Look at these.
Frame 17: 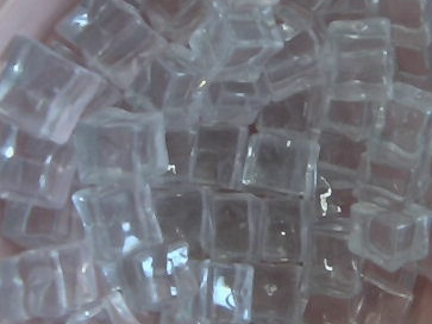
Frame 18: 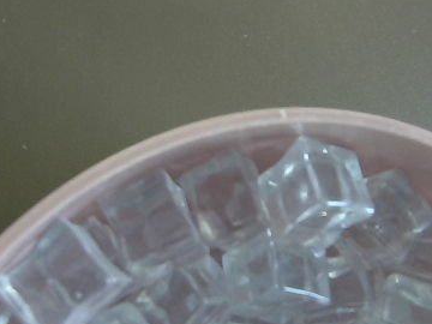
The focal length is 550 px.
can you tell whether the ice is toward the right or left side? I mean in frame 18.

right

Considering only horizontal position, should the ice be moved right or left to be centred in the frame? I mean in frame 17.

right

